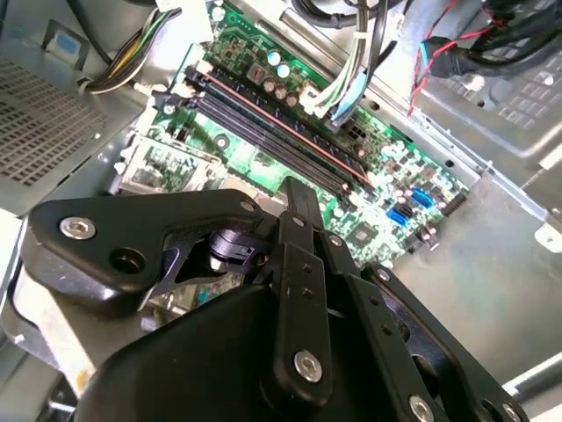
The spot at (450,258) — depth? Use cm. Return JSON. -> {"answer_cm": 28.1}
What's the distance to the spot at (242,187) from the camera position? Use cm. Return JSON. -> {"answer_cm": 28.4}
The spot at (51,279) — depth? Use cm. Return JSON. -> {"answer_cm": 6.5}
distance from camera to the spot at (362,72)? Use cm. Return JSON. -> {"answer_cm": 19.8}
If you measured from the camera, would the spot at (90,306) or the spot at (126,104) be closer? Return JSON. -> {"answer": "spot at (90,306)"}
